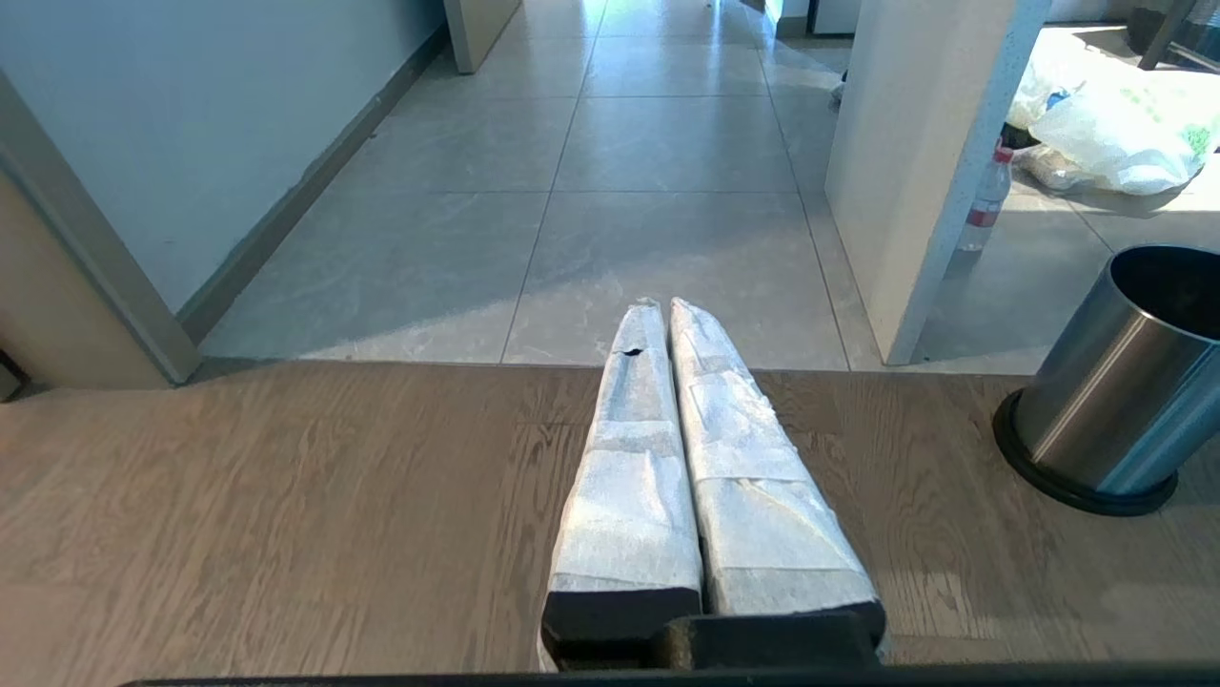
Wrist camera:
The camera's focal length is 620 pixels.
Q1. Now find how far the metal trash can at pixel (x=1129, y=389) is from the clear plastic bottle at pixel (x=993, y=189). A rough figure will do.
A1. 619 mm

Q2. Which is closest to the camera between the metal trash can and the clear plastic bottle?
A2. the metal trash can

